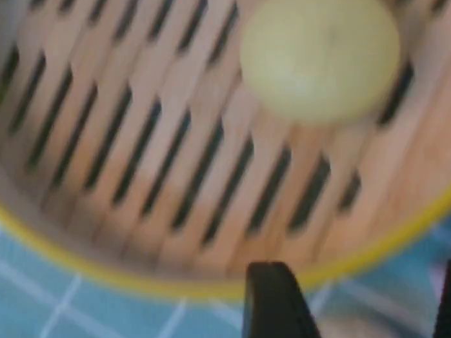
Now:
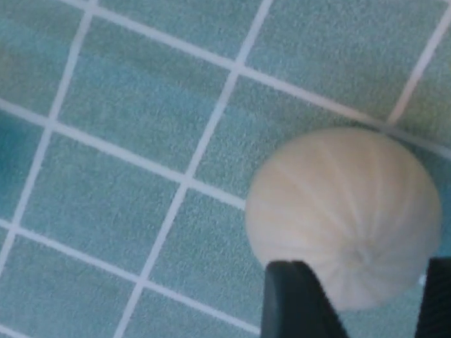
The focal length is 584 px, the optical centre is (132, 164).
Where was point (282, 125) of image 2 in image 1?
out of view
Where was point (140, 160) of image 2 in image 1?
out of view
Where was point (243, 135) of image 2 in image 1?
out of view
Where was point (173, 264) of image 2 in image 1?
out of view
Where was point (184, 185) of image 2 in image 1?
out of view
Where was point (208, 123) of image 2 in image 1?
out of view
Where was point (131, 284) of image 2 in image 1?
out of view
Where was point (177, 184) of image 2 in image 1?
out of view
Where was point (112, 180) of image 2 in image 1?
out of view
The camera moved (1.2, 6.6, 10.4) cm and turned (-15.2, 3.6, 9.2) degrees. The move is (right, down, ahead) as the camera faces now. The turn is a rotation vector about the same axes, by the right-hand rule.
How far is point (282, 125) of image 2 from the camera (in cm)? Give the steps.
Same point in image 1: out of view, so can't triangulate
Estimated depth ≈ 18.1 cm
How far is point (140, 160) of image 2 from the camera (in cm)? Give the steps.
Same point in image 1: out of view, so can't triangulate
Estimated depth ≈ 19.1 cm
